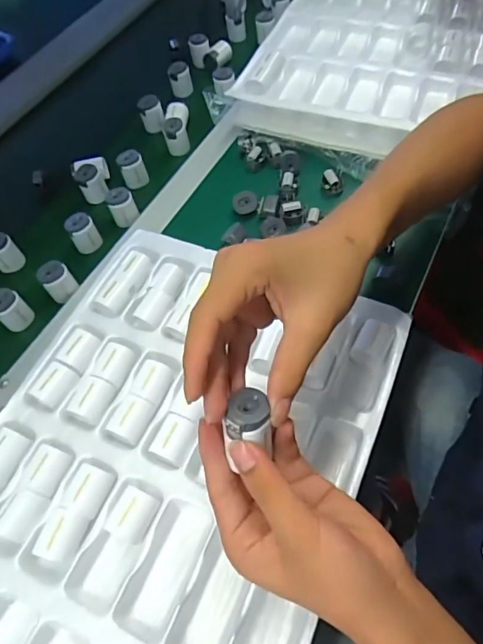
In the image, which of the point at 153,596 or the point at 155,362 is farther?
the point at 155,362

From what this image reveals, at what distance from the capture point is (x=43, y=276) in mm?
514

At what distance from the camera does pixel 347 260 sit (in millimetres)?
300

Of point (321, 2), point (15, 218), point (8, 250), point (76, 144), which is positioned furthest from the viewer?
point (15, 218)

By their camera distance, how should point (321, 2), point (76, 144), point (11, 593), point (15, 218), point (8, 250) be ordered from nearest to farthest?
1. point (11, 593)
2. point (8, 250)
3. point (321, 2)
4. point (76, 144)
5. point (15, 218)

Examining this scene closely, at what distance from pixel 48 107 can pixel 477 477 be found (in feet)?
2.845

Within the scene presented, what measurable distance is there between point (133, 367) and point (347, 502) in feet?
0.773

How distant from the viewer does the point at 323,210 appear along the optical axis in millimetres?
557

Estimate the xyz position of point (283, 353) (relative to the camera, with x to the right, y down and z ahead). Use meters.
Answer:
(0.026, 0.019, 0.291)

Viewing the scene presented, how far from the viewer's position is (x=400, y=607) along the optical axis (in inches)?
10.64

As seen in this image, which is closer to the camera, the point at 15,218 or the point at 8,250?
the point at 8,250

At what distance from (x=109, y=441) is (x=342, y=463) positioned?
201 millimetres

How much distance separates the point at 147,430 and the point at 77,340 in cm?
11.5

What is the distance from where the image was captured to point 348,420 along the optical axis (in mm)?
409

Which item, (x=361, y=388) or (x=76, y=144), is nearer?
(x=361, y=388)

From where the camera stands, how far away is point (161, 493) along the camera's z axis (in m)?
0.398

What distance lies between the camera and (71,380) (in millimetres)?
455

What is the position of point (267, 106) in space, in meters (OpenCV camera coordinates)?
(0.032, -0.262, 0.576)

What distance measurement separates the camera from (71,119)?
880 mm

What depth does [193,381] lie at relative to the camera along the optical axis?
0.266m

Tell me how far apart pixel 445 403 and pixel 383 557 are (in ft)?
1.063

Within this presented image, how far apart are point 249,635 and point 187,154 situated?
55.2cm

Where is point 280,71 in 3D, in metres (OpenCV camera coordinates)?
(0.052, -0.327, 0.616)
